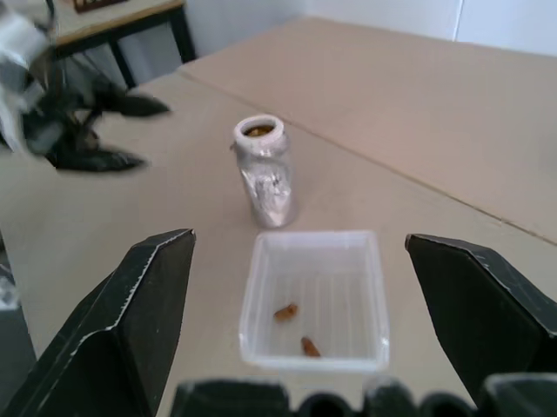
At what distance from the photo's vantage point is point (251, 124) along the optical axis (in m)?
0.322

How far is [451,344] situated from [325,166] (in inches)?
14.20

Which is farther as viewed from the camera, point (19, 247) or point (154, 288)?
point (19, 247)

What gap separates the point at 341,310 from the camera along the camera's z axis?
0.289m

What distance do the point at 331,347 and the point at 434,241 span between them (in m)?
0.205

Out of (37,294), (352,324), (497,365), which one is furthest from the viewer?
(37,294)

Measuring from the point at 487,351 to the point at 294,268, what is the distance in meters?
0.254

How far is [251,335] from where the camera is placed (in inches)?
10.32

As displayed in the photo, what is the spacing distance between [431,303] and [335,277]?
0.739 feet

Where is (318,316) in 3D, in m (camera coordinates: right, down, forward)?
(0.036, 0.090, 0.288)

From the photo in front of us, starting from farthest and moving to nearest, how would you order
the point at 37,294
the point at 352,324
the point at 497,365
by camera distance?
the point at 37,294, the point at 352,324, the point at 497,365

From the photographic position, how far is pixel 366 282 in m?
0.301

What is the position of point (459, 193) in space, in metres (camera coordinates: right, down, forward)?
(0.198, -0.016, 0.369)

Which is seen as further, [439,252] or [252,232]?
[252,232]

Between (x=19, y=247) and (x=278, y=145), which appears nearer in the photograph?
(x=278, y=145)

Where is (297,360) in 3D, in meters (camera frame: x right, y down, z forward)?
(0.016, 0.115, 0.259)

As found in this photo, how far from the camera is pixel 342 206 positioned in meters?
0.378

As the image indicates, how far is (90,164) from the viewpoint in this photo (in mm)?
286

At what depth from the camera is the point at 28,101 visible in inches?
9.63

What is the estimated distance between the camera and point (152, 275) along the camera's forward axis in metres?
0.070

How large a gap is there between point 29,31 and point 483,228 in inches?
15.93

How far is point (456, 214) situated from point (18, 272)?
463 mm

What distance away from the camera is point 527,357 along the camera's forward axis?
0.198 ft
